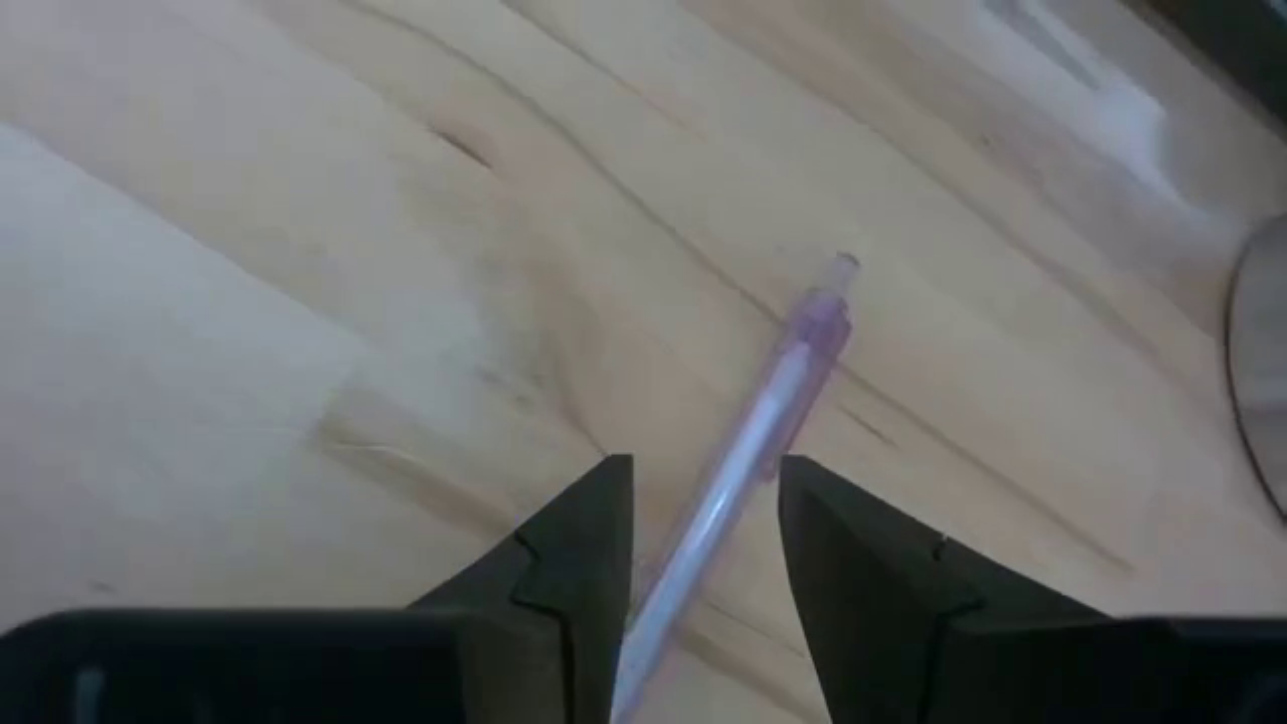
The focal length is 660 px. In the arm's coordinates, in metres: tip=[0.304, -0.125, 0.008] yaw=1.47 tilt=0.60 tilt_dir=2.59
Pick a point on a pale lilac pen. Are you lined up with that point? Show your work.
Pale lilac pen: pixel (775, 403)
Going straight down, the gripper lands at: (663, 477)
Offset right in the image ≈ 0.025 m
Offset up in the image ≈ 0.017 m
Image right, in the arm's axes = (cos(yaw), sin(yaw)) = (cos(1.47), sin(1.47)) = (0.101, 0.995)
Image up, in the arm's axes = (-sin(yaw), cos(yaw)) = (-0.995, 0.101)
Move = offset right × image right + offset up × image up = 0.025 × (0.101, 0.995) + 0.017 × (-0.995, 0.101) = (-0.014, 0.027) m
New position = tip + move = (0.304, -0.125) + (-0.014, 0.027) = (0.290, -0.098) m
Distance to move = √((-0.014)² + 0.027²) = 0.030 m
Lined up (within 0.02 m)? 0.030 ≥ 0.02, so no
